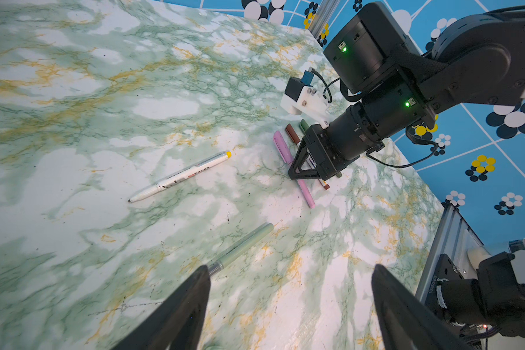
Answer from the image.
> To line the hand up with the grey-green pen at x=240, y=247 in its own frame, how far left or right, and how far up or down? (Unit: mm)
left 56 millimeters, down 103 millimeters
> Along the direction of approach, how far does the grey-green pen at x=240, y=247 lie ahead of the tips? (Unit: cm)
10.7 centimeters
